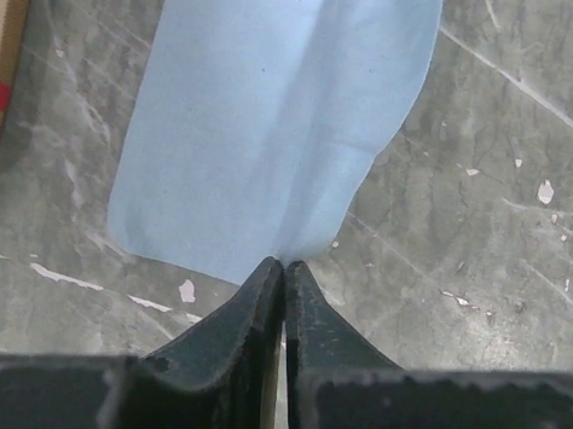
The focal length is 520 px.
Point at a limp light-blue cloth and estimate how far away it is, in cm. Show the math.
Pixel: (294, 40)
Edge pixels: (153, 45), (404, 118)
Size in pixels = sqrt((404 - 153)**2 + (118 - 45)**2) = 261 px
Actual size ~ 10.0 cm
Distance from the camera = focal length * actual size / size in pixels = 520 * 10.0 / 261 = 19.9 cm
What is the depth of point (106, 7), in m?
0.201
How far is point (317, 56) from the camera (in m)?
0.198
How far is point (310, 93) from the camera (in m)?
0.199
